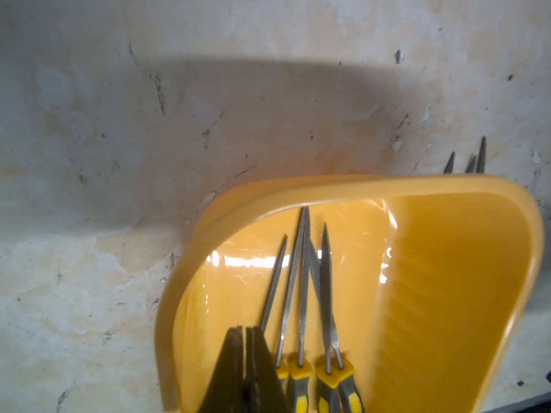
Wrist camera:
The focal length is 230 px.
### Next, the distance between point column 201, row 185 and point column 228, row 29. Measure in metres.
About 0.073 m, straight-line.

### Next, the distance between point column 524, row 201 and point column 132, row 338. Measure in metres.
About 0.209 m, straight-line.

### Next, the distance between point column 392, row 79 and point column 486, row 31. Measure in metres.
About 0.064 m, straight-line.

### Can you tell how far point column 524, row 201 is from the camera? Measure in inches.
It's 3.9 in away.

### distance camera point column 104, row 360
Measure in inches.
Roughly 5.5 in.

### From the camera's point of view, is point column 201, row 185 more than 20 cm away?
nope

